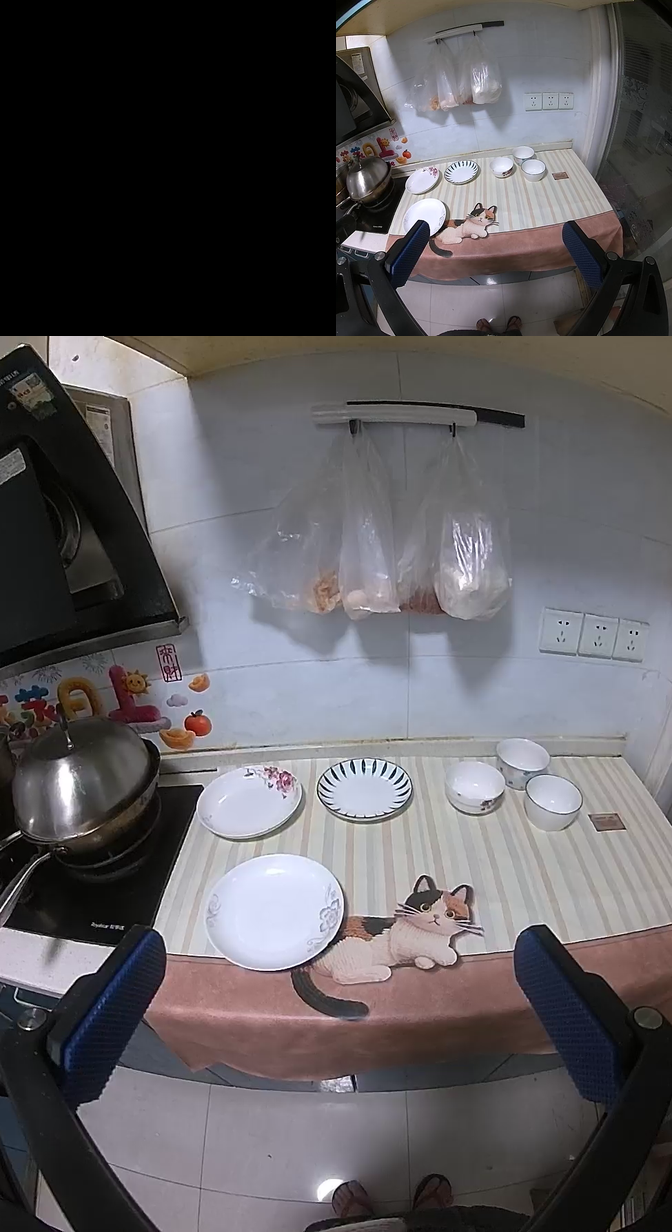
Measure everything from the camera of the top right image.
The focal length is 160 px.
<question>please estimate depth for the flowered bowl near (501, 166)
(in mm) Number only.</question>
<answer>762</answer>
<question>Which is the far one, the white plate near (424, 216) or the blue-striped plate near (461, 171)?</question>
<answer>blue-striped plate</answer>
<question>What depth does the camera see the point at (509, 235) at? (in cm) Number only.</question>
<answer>50.4</answer>
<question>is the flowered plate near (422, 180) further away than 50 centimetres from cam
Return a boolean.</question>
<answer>True</answer>
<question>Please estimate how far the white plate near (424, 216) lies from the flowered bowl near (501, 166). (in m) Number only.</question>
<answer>0.421</answer>
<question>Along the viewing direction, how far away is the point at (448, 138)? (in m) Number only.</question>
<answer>0.788</answer>
